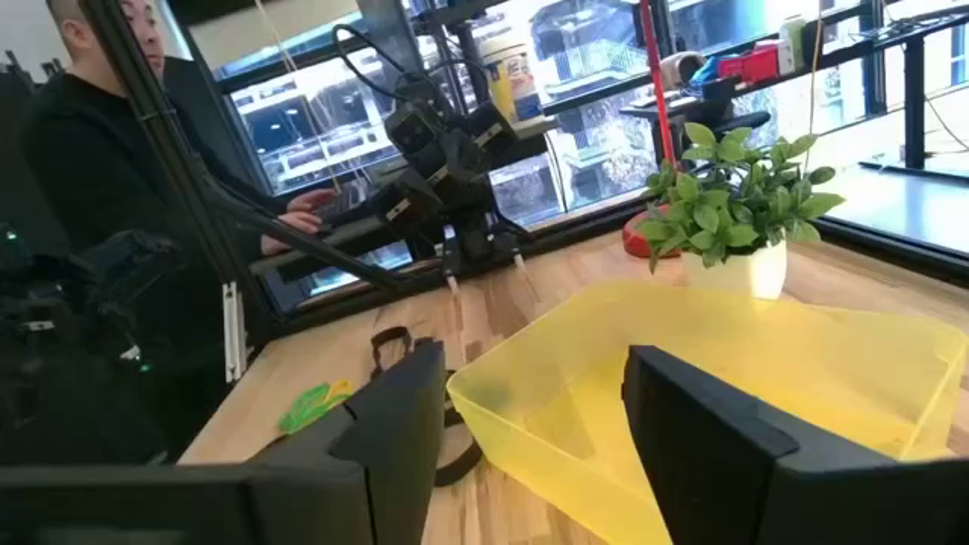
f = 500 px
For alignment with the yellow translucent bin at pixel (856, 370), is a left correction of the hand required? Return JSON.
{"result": false}
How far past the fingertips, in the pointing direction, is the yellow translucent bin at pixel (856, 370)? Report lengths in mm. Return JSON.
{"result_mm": 180}
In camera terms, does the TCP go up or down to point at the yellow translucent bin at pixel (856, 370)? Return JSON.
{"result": "down"}
